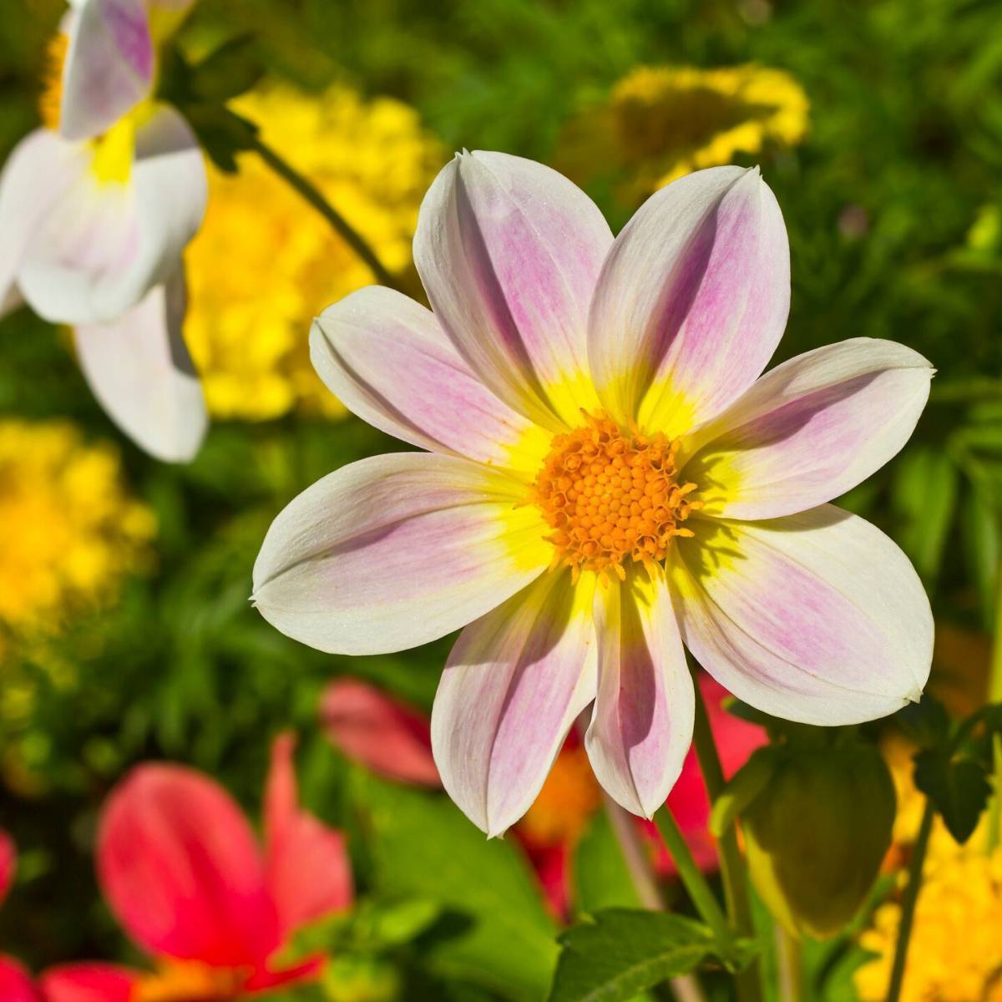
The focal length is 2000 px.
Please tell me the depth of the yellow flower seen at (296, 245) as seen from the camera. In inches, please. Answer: approximately 14.6 inches
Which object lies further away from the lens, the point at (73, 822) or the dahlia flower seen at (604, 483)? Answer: the point at (73, 822)
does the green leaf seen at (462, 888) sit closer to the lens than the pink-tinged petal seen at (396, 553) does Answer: no
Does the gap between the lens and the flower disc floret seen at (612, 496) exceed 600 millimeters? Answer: no
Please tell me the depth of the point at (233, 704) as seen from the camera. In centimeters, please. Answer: approximately 39.3 centimeters
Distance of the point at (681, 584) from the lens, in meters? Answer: approximately 0.224 meters
